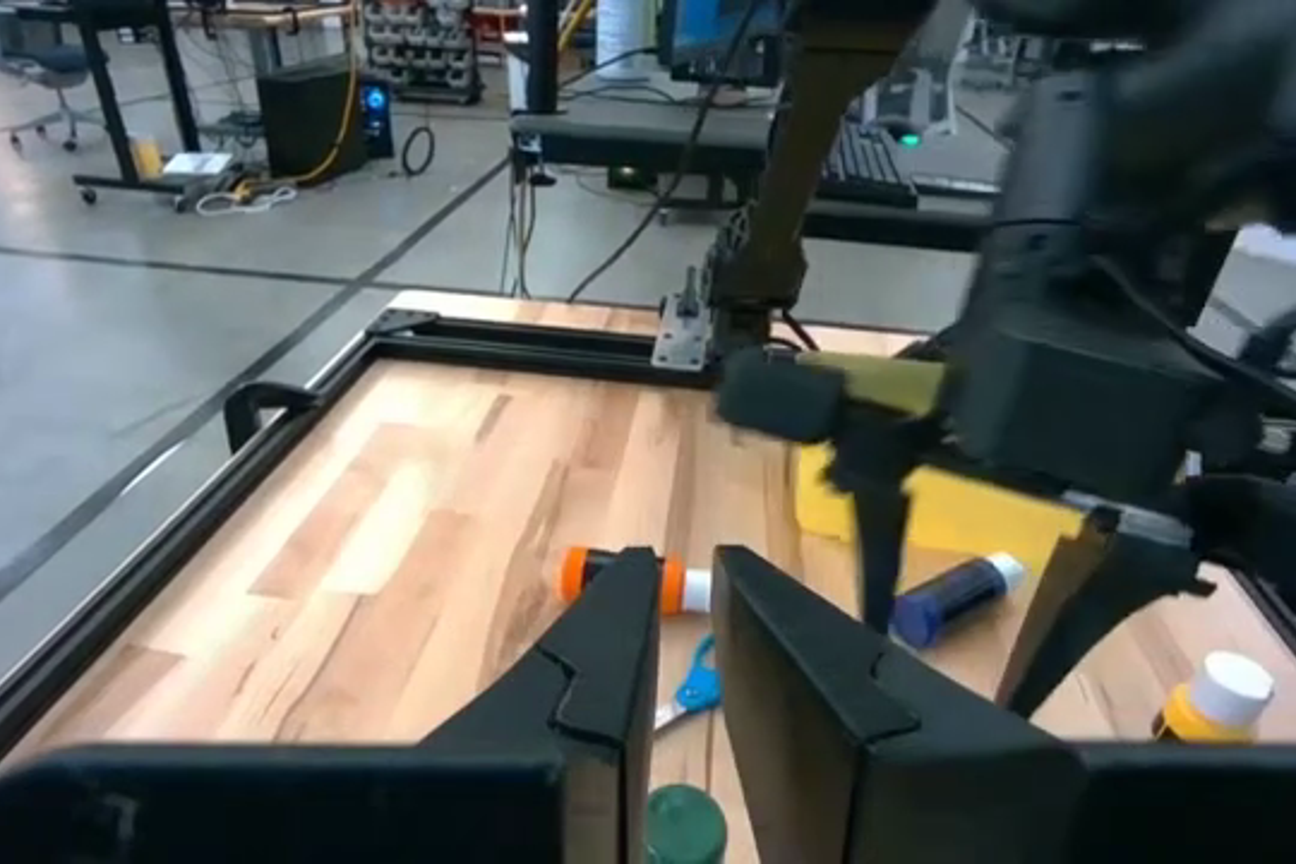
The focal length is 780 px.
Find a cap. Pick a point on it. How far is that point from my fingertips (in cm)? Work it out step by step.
Where the fingertips would meet: at (688, 575), depth ≈ 11.0 cm
Cap: at (1230, 685), depth ≈ 33.7 cm
Ahead = object depth − fingertip depth = 33.7 − 11.0 = 22.7 cm
Right of the fingertips ≈ 25.9 cm
Down from the fingertips ≈ 8.9 cm
Distance = √(ahead² + right² + down²) = √(22.7² + 25.9² + 8.9²) = 35.6 cm
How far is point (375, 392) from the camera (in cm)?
73.0
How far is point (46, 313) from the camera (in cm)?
285.7
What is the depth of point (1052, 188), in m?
0.229
